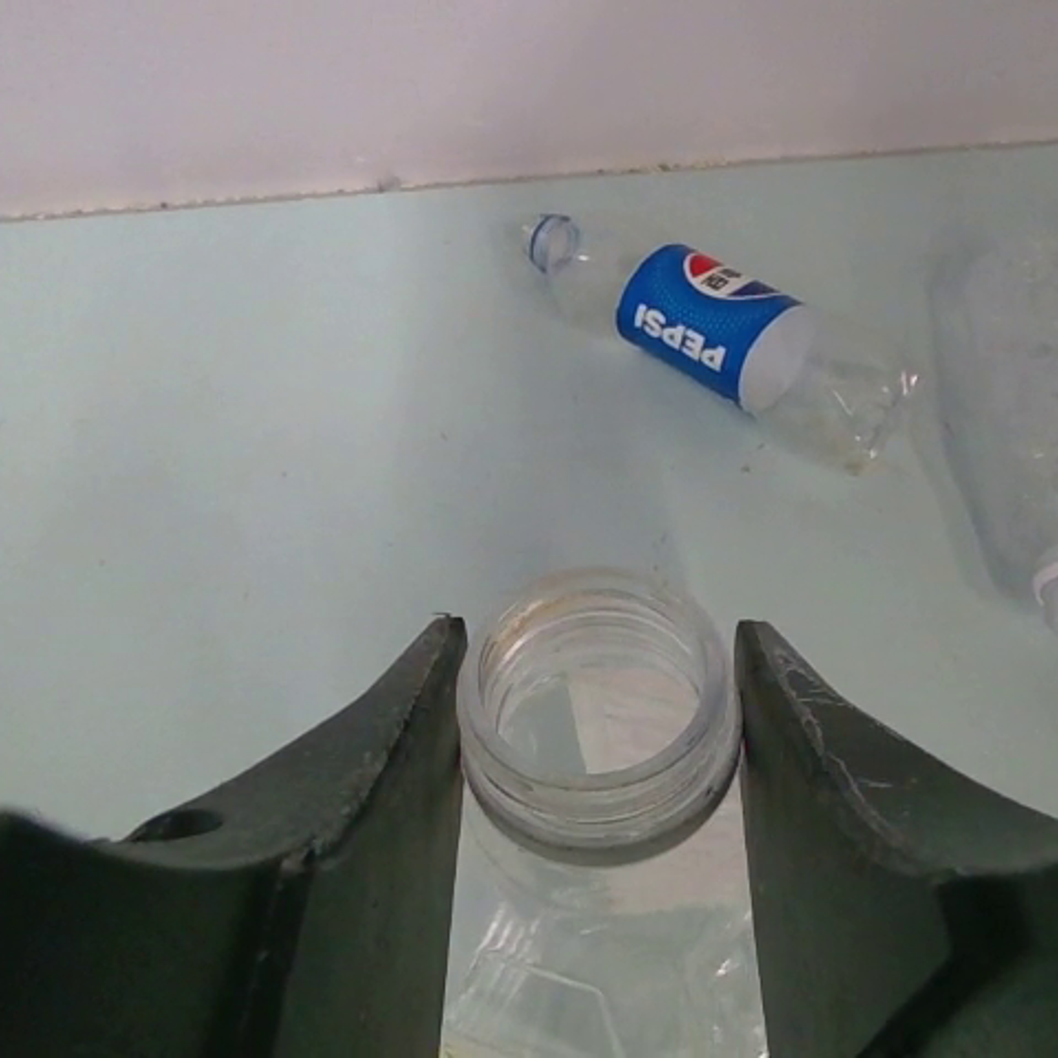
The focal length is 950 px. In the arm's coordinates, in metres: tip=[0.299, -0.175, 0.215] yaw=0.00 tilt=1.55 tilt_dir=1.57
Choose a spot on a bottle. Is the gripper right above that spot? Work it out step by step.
Bottle: pixel (794, 362)
Going straight down, the gripper lands at: (612, 975)
Gap right in the picture ≈ 0.081 m
Gap up in the picture ≈ 0.244 m
Picture right, in the arm's axes = (cos(yaw), sin(yaw)) = (cos(0.00), sin(0.00)) = (1.000, 0.000)
Picture up, in the arm's axes = (-sin(yaw), cos(yaw)) = (0.000, 1.000)
Move = gap right * picture right + gap up * picture up = 0.081 * (1.000, 0.000) + 0.244 * (0.000, 1.000) = (0.081, 0.244) m
New position = tip + move = (0.299, -0.175) + (0.081, 0.244) = (0.380, 0.069) m
Distance to move = sqrt(0.081^2 + 0.244^2) = 0.257 m
Lined up (within 0.02 m)? 0.257 >= 0.02, so no
